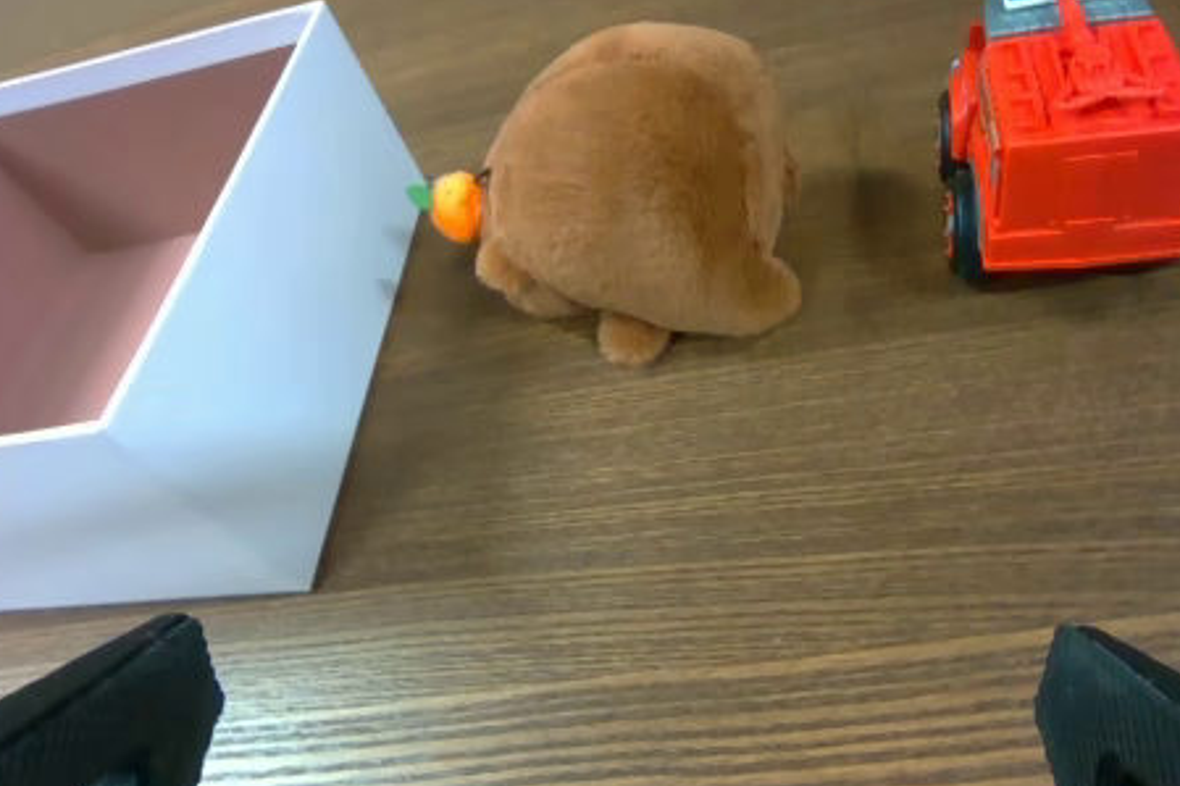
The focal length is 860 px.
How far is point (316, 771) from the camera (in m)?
0.224
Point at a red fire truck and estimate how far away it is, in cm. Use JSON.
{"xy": [1076, 127], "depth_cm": 20.5}
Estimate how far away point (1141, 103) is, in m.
0.204
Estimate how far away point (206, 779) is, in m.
0.231
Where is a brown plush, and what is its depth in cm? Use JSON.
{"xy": [647, 190], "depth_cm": 23.6}
